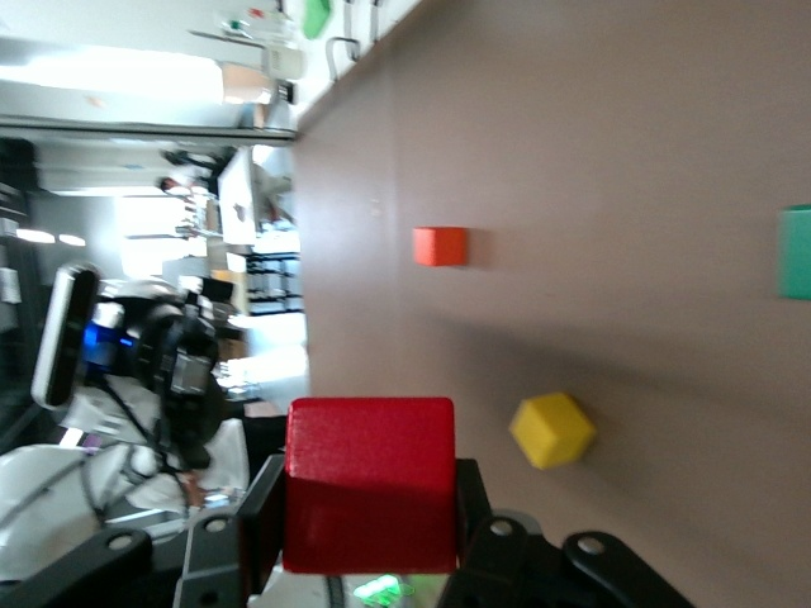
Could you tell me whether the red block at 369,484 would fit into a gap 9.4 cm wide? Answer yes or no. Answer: yes
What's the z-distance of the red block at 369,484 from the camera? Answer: 14.1 cm
